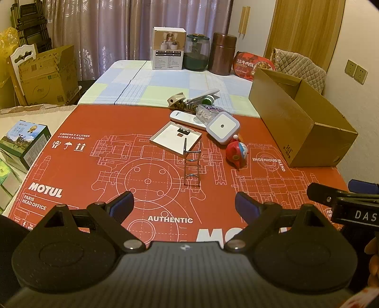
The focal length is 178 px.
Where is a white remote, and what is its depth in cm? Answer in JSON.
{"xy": [186, 119], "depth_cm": 43.7}
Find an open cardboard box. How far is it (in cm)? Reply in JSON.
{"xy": [298, 118], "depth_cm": 32.9}
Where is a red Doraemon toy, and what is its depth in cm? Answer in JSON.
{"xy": [236, 154], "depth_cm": 33.4}
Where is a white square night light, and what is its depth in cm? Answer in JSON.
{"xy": [222, 126], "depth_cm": 38.9}
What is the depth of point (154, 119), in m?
0.447
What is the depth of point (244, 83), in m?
0.709
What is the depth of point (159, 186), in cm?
30.3
